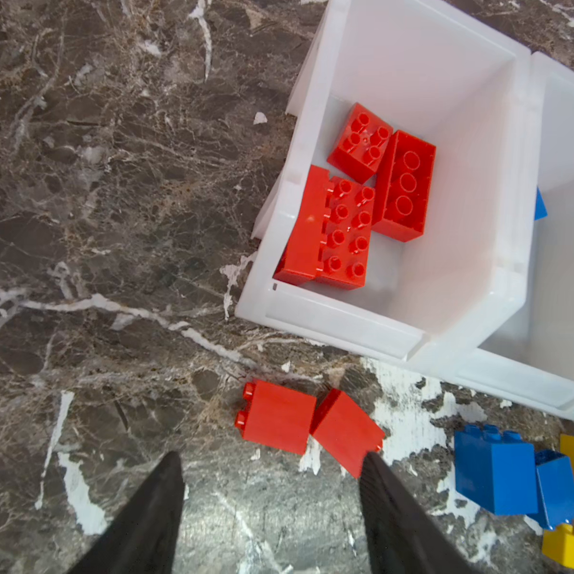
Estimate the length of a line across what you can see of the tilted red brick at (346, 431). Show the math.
True size ≈ 3.2 cm
Edge pixels: (327, 451), (365, 412)
Size in the image = √((365 - 327)² + (451 - 412)²) = 54 px
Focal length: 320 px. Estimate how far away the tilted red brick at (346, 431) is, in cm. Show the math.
Distance = focal length · true size / size in the image = 320 · 3.2 / 54 = 19.0 cm
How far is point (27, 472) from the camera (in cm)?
16.9
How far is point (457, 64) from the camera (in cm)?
19.4
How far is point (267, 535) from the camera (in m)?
0.193
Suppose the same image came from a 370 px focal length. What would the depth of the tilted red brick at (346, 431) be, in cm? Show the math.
Distance = focal length · true size / size in the image = 370 · 3.2 / 54 = 21.9 cm
